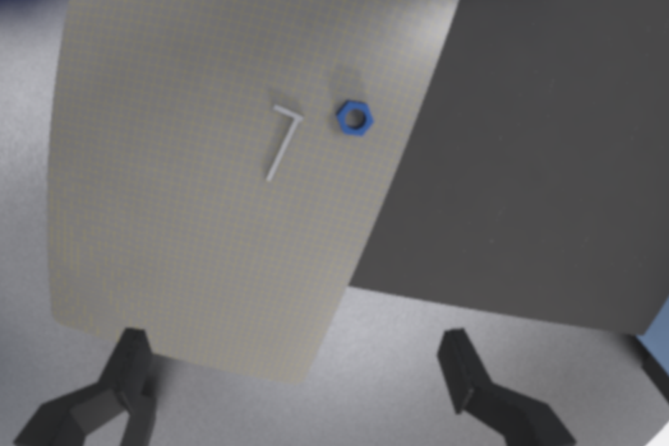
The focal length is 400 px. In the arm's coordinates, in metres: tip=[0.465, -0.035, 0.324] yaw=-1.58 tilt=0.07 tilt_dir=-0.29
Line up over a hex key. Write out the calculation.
Hex key: pixel (286, 139)
Where the gripper would land: (289, 142)
Offset right in the picture ≈ -0.003 m
Offset up in the picture ≈ 0.005 m
Picture right, in the arm's axes = (cos(yaw), sin(yaw)) = (cos(-1.58), sin(-1.58)) = (-0.009, -1.000)
Picture up, in the arm's axes = (-sin(yaw), cos(yaw)) = (1.000, -0.009)
Move = offset right * picture right + offset up * picture up = -0.003 * (-0.009, -1.000) + 0.005 * (1.000, -0.009) = (0.005, 0.003) m
New position = tip + move = (0.465, -0.035) + (0.005, 0.003) = (0.470, -0.032) m
Distance to move = sqrt(0.005^2 + 0.003^2) = 0.006 m
Lined up before moving (within 0.02 m)? 0.006 < 0.02, so yes
